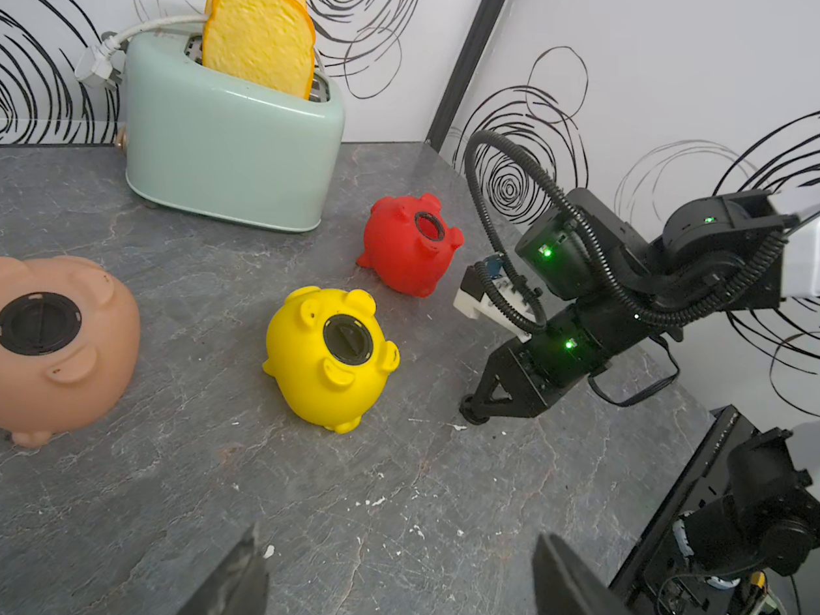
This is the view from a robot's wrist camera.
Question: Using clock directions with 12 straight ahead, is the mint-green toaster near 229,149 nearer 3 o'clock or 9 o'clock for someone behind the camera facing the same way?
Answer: 9 o'clock

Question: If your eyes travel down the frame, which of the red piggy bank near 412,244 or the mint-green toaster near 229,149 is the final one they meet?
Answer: The red piggy bank

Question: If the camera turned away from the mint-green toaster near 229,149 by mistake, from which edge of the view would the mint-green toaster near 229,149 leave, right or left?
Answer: Left

